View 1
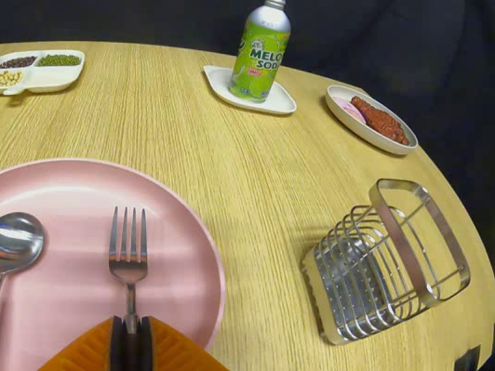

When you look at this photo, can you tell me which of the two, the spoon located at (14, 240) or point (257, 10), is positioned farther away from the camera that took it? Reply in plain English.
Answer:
Point (257, 10), I'd say.
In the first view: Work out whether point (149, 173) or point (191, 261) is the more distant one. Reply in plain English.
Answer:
Point (149, 173), by depth.
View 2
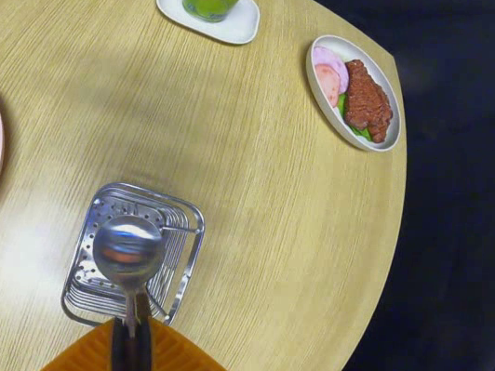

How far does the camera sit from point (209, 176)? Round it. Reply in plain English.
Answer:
It's about 0.30 m away.
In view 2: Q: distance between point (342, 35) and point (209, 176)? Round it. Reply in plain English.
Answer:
Roughly 0.42 m in a straight line.
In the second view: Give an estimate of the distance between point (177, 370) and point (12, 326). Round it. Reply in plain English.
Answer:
I'd say 0.21 m.
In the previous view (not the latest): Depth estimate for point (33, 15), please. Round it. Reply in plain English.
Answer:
Its depth is about 0.45 m.
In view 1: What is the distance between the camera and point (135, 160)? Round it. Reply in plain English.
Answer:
Point (135, 160) sits about 0.27 m away.
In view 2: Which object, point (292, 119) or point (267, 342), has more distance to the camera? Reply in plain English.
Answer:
It's point (292, 119).
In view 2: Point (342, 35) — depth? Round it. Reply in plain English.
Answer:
It's 0.48 m away.
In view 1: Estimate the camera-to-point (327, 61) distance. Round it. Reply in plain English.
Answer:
0.76 m.
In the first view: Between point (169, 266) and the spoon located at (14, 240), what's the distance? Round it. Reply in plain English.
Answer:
Looks like 0.11 m.
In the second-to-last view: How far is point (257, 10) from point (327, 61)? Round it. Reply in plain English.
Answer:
~0.48 m
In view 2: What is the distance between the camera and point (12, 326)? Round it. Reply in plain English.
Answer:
About 0.18 m.
